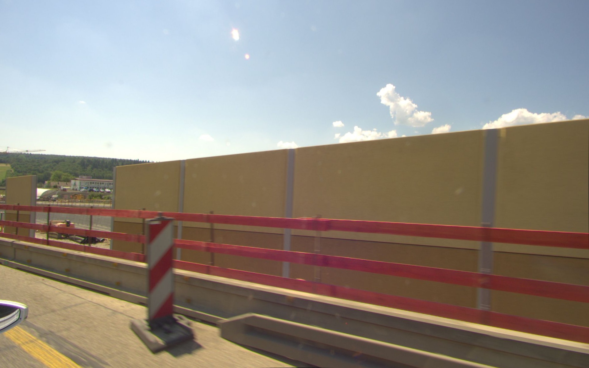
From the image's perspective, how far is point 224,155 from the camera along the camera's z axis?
34.2 feet

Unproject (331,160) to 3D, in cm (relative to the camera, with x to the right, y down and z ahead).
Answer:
(101, -76, 827)

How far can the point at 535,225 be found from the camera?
232 inches

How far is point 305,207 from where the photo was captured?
8.68 meters

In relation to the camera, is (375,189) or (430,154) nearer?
(430,154)

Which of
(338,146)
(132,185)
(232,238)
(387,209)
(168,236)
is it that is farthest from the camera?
(132,185)

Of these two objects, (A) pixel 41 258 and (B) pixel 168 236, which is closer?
(B) pixel 168 236

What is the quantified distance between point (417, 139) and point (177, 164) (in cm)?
882

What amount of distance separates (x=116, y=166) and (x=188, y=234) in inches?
232

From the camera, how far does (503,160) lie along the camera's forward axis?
20.4 ft

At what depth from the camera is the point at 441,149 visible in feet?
22.4

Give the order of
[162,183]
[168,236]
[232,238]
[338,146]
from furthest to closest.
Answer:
1. [162,183]
2. [232,238]
3. [338,146]
4. [168,236]

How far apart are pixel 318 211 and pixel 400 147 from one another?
2.71 metres

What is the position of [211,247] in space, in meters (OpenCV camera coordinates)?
(-2.97, 1.96, 10.69)

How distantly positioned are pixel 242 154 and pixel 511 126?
23.9 feet

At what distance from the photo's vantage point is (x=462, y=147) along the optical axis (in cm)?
659

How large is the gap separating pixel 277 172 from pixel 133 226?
8065mm

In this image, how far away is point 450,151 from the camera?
6716 millimetres

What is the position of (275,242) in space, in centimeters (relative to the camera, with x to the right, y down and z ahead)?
(-58, 156, 918)

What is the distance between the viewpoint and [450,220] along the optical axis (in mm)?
6668

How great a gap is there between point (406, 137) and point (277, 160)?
3821 mm

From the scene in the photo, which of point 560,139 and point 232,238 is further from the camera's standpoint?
point 232,238

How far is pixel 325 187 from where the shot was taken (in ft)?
27.4
